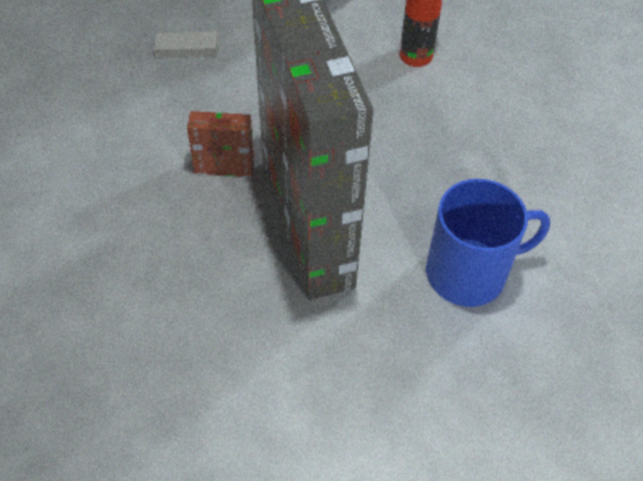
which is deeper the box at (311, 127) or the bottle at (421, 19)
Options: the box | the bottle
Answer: the bottle
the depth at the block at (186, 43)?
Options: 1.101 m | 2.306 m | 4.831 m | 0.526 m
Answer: 1.101 m
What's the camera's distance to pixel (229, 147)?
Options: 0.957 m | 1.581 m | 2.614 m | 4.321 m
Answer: 0.957 m
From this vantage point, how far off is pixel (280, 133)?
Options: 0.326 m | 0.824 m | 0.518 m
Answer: 0.824 m
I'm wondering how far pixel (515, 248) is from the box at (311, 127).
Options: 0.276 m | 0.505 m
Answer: 0.276 m
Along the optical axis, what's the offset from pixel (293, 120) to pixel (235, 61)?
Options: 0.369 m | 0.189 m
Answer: 0.369 m
